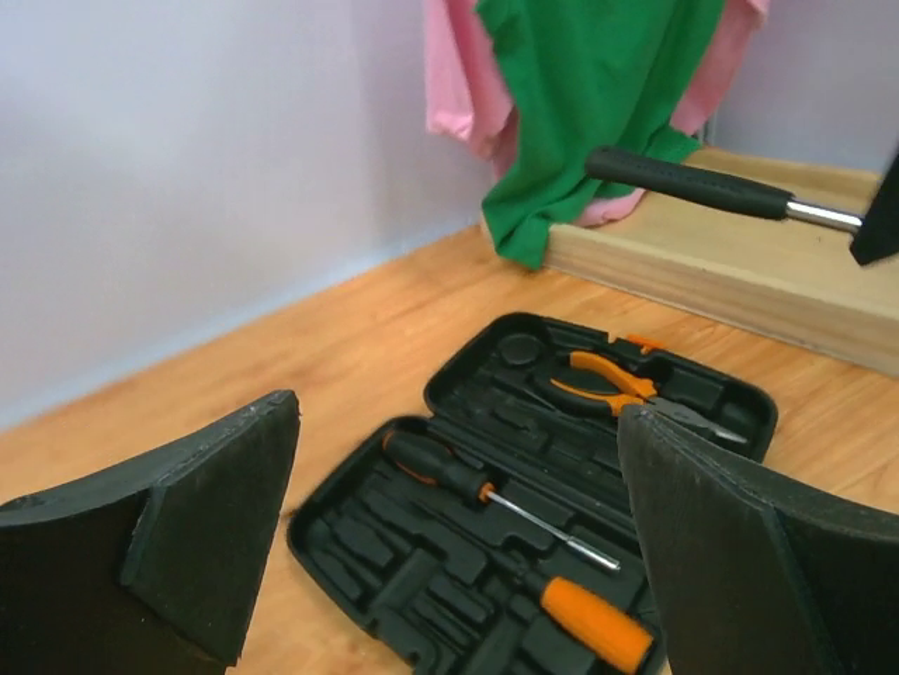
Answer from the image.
Which is horizontally closer to the left edge of the image, the hammer at (x=700, y=186) or the thin screwdriver at (x=416, y=453)?
Answer: the thin screwdriver
Sweeping across the image from its left edge, which of the hammer at (x=700, y=186) or the thin screwdriver at (x=416, y=453) would the gripper draw level with first?
Answer: the thin screwdriver
Calling sorted(objects, key=lambda o: o.y) on pixel coordinates with y pointing down, which is first, the thin screwdriver at (x=416, y=453) or the hammer at (x=700, y=186)?
Answer: the hammer
If depth keying removed only the more distant of the hammer at (x=700, y=186) and the thin screwdriver at (x=416, y=453), would the thin screwdriver at (x=416, y=453) disappear from the picture?
Answer: yes
